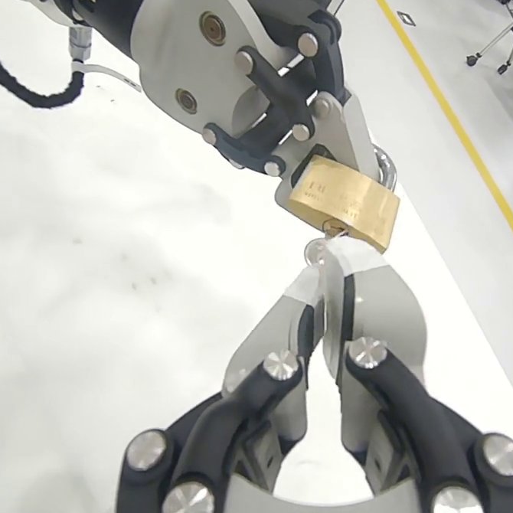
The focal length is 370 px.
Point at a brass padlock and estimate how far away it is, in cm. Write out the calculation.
Pixel: (344, 203)
Endpoints: (297, 182), (393, 225)
Span in pixels = √((393 − 297)² + (225 − 182)²) = 105 px
True span ≈ 5.2 cm
Distance = focal length × true span ÷ span in pixels = 370 × 5.2 ÷ 105 = 18.3 cm
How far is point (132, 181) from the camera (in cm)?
36.4
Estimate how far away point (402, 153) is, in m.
1.791
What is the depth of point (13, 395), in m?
0.261
